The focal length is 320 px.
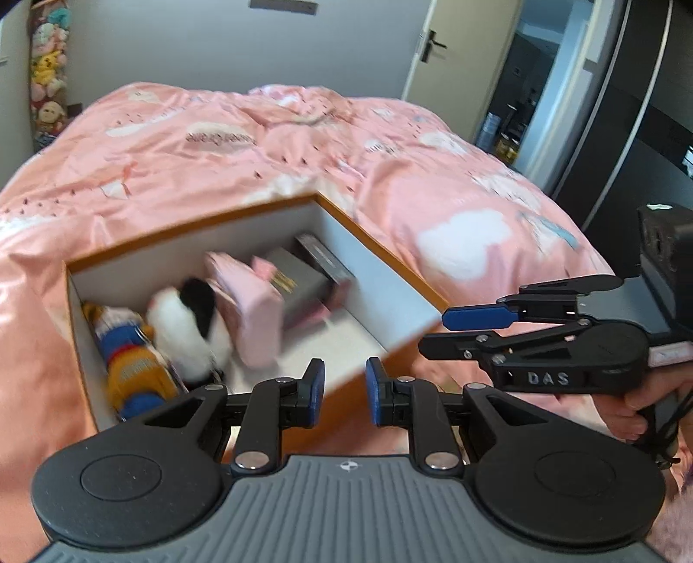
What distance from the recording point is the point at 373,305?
0.367m

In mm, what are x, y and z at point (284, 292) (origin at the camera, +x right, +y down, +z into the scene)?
(-66, 3, 333)

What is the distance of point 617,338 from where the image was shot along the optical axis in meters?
0.115

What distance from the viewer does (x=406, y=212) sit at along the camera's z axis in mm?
527

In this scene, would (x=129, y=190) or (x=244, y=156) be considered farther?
(x=244, y=156)

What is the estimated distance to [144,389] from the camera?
219 mm

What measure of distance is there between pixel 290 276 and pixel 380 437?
7.67 inches

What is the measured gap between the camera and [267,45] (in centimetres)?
154.7

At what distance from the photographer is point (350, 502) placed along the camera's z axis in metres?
0.049

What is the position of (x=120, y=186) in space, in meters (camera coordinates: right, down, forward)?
(-0.405, -0.185, 0.450)

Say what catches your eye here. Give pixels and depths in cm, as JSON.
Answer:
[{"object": "pink patterned duvet", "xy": [260, 143], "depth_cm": 67.6}, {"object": "pink-edged case", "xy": [324, 257], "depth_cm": 38.2}, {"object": "door", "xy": [450, 47], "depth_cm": 175.0}, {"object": "grey box", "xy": [299, 281], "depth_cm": 34.6}, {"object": "pink pouch", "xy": [251, 312], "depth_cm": 26.2}, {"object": "orange-edged open box", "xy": [375, 271], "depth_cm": 34.7}]

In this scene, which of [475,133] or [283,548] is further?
[475,133]

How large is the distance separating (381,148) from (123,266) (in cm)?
78.6

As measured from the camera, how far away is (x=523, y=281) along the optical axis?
387 mm

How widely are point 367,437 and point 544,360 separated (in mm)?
213

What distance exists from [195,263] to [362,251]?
182 millimetres

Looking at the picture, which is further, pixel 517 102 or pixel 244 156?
pixel 517 102

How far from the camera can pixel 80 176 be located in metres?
0.445
